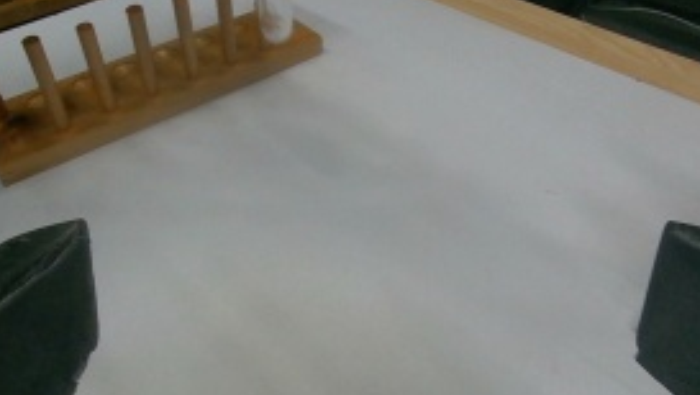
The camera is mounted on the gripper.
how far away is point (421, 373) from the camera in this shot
Approx. 0.240 m.
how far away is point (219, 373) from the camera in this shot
Approx. 0.235 m.
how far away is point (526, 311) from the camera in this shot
Approx. 0.265 m.
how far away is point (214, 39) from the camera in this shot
Approx. 0.409 m.
